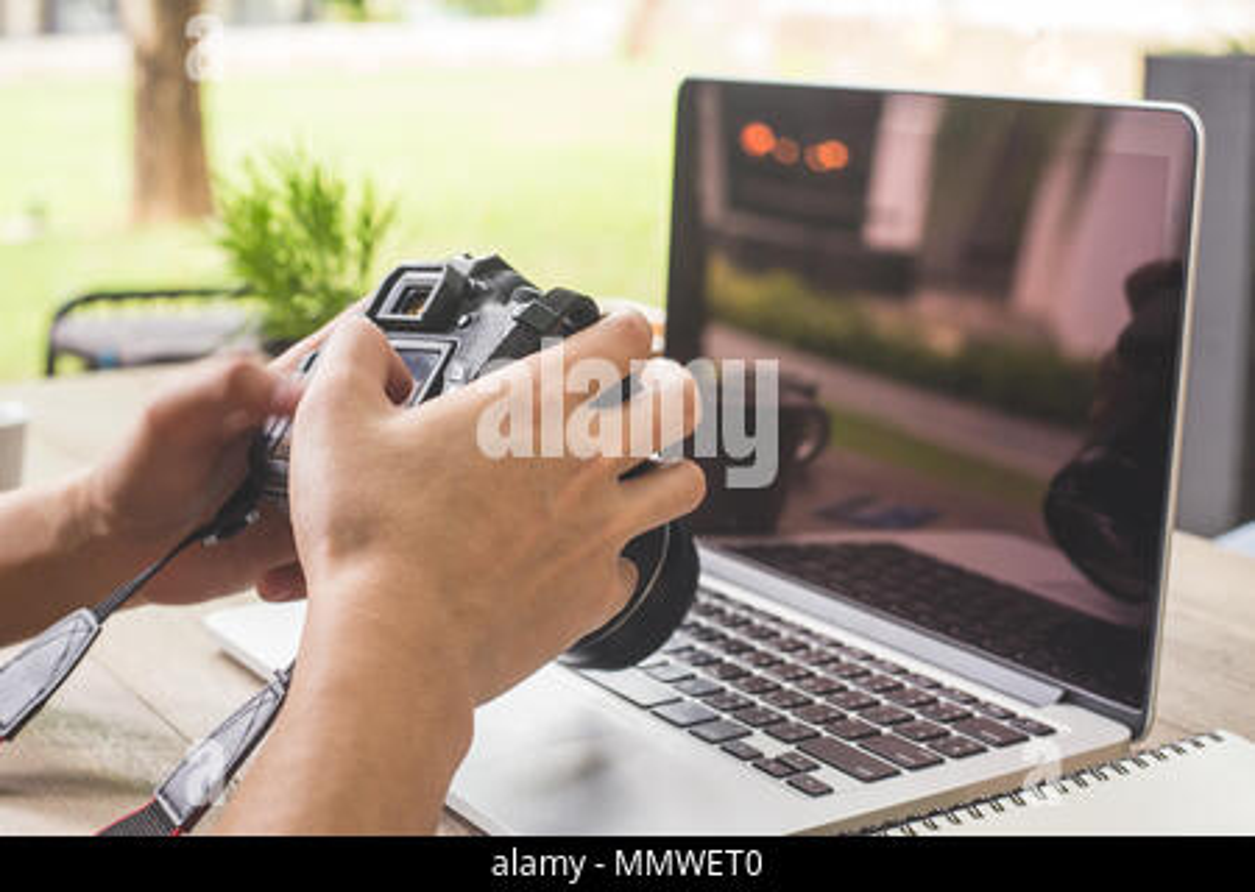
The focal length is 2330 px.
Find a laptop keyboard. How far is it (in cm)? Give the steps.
Pixel: (810, 703)
Edge pixels: (587, 675), (1050, 731)
Apparent size = √((1050 - 587)² + (731 - 675)²) = 466 px
Real size ≈ 18.7 cm
Depth = focal length × real size / apparent size = 2330 × 18.7 / 466 = 93.5 cm
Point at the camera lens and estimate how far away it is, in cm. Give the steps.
Pixel: (645, 603)
Edge pixels: (601, 667), (690, 533)
Apparent size = √((690 - 601)² + (667 - 533)²) = 161 px
Real size ≈ 6.1 cm
Depth = focal length × real size / apparent size = 2330 × 6.1 / 161 = 88.3 cm
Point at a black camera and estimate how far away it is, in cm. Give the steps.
Pixel: (478, 341)
Edge pixels: (400, 268), (673, 631)
Apparent size = √((673 - 400)² + (631 - 268)²) = 454 px
Real size ≈ 17.2 cm
Depth = focal length × real size / apparent size = 2330 × 17.2 / 454 = 88.3 cm
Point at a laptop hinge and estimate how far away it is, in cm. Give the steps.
Pixel: (871, 628)
Edge pixels: (701, 556), (1061, 698)
Apparent size = √((1061 - 701)² + (698 - 556)²) = 387 px
Real size ≈ 17.3 cm
Depth = focal length × real size / apparent size = 2330 × 17.3 / 387 = 104.2 cm
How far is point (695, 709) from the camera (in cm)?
92.8
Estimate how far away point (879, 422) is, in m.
1.043
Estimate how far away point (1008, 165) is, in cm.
97.3
